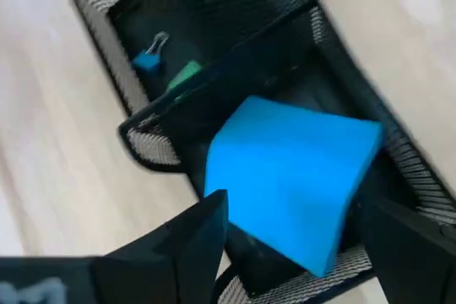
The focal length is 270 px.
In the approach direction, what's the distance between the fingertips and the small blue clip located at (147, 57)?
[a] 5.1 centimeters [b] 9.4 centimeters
[b]
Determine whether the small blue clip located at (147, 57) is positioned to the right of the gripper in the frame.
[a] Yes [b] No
[b]
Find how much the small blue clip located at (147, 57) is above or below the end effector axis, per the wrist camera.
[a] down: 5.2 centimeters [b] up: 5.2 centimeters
[b]
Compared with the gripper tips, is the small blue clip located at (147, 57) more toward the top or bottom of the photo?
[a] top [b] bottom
[a]
